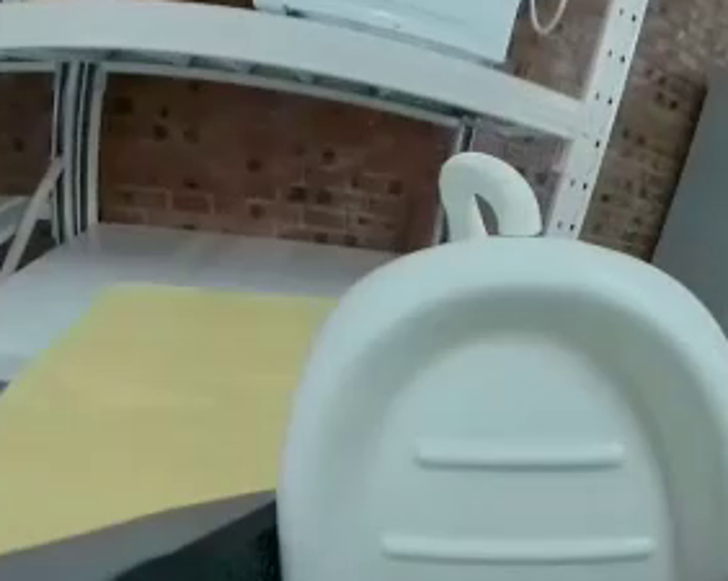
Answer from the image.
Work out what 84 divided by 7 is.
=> 12
What is the depth separation between the spot at pixel (414, 342) and the spot at pixel (613, 215), the farther of the two? I need it in centimeters.
=> ~106.9 centimetres
Which one is deeper in the image, the spot at pixel (574, 29) or the spot at pixel (238, 24)?
=> the spot at pixel (574, 29)
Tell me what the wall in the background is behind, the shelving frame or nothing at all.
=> The shelving frame
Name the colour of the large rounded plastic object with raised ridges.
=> White
Find out if the spot at pixel (517, 58) is farther than 50 centimetres from the camera
=> yes
Quick one: depth of the spot at (517, 528)? I need it in centimeters.
=> ~6.7 centimetres
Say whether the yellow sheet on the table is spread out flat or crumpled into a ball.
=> The yellow sheet is spread out flat.
